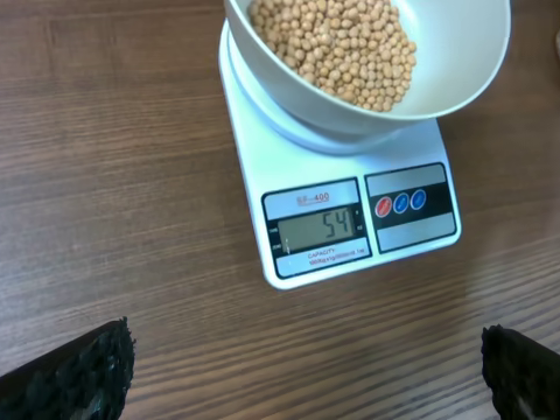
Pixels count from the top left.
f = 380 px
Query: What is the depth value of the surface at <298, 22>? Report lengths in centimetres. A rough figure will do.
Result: It's about 22 centimetres away.
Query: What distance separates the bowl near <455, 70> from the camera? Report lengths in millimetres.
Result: 226 millimetres or so.
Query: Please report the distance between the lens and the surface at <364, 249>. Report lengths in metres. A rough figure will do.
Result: Roughly 0.25 metres.
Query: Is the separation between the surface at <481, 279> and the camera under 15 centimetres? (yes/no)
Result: no
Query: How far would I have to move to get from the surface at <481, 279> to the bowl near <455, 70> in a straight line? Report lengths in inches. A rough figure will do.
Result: About 6 inches, straight-line.
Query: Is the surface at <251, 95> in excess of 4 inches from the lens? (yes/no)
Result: yes
